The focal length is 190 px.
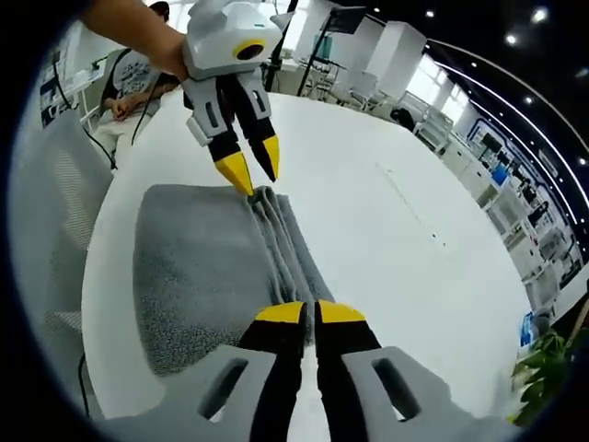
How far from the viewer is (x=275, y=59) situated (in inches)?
26.79

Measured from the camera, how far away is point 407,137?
0.820 metres

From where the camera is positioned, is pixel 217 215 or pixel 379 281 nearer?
pixel 217 215

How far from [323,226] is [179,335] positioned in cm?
22.5

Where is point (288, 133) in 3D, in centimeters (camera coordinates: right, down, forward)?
(-3.8, -20.2, 43.6)

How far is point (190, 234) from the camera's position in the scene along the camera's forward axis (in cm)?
17.6

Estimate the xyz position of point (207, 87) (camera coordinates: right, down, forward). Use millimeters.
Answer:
(-90, -121, 136)

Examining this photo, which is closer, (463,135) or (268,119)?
(268,119)

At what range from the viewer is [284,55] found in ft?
6.974

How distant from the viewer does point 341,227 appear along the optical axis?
0.285 metres

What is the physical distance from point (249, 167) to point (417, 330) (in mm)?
363

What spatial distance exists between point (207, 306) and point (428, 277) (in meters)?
0.318

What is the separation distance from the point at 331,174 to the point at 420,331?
312 millimetres

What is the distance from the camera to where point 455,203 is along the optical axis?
508mm

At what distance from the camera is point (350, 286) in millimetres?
224

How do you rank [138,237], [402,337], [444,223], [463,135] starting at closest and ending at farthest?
[138,237]
[402,337]
[444,223]
[463,135]

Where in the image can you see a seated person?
(129, 83)

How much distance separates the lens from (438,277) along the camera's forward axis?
27.5cm
